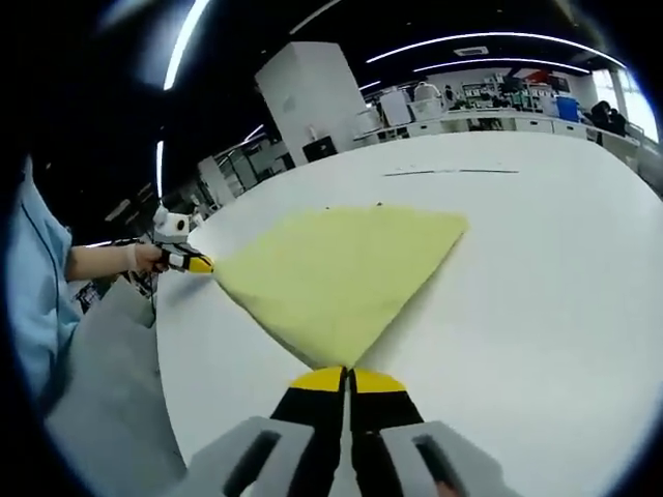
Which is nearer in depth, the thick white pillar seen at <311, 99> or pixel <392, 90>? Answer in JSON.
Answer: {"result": "pixel <392, 90>"}
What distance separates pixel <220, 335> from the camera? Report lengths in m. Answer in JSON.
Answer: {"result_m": 0.211}
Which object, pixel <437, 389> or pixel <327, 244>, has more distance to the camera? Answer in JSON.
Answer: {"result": "pixel <327, 244>"}
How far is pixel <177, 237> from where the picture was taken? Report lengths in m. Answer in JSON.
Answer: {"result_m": 0.353}
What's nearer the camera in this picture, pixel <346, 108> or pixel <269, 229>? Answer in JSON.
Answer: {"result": "pixel <269, 229>"}
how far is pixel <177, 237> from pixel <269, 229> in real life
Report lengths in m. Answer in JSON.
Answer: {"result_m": 0.207}
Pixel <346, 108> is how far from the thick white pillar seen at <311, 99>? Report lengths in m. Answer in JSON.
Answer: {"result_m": 0.523}
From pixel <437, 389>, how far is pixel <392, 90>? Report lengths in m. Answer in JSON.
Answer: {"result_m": 2.680}
